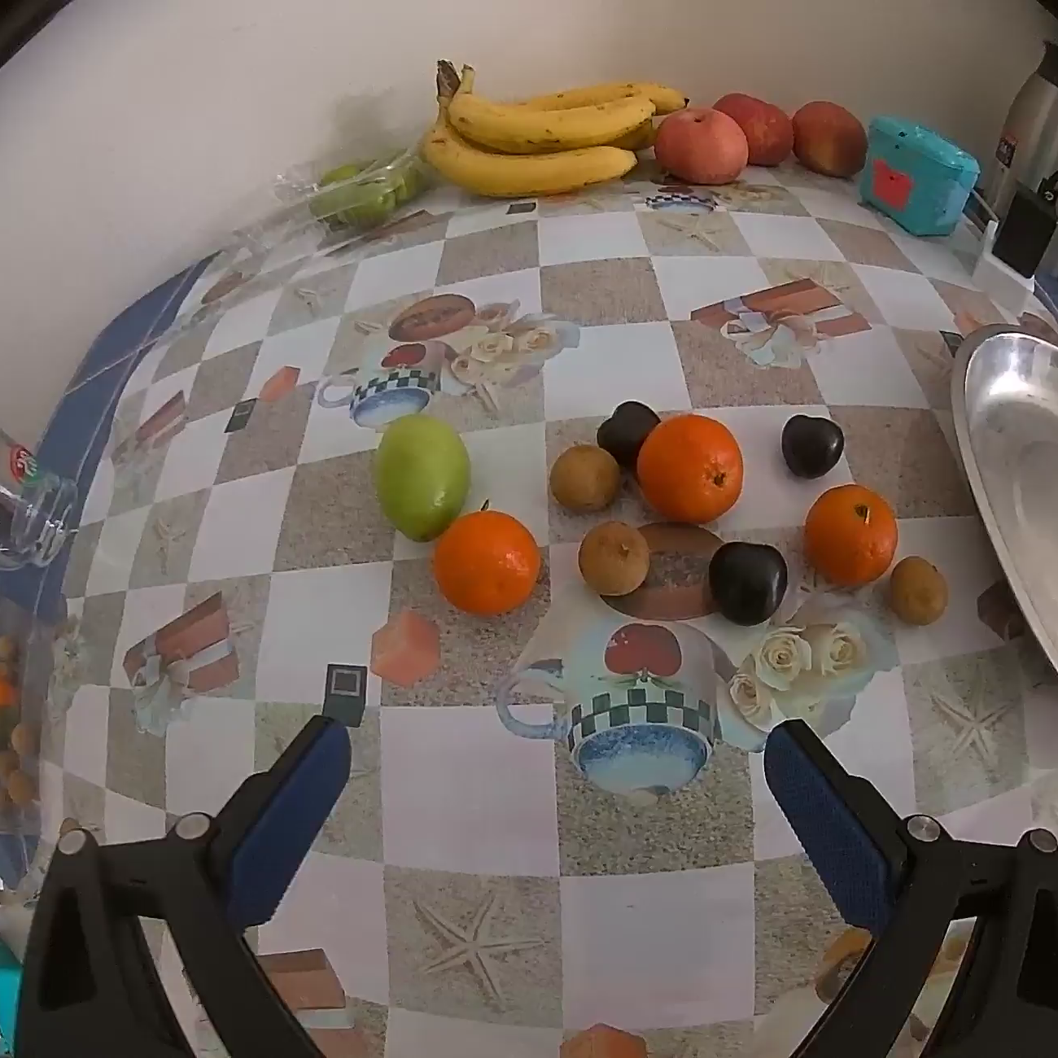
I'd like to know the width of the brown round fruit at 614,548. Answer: The brown round fruit at 614,548: about 0.024 m.
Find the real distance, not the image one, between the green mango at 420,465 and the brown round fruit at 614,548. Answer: Close to 0.077 m.
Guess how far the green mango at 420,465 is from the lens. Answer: Around 0.177 m.
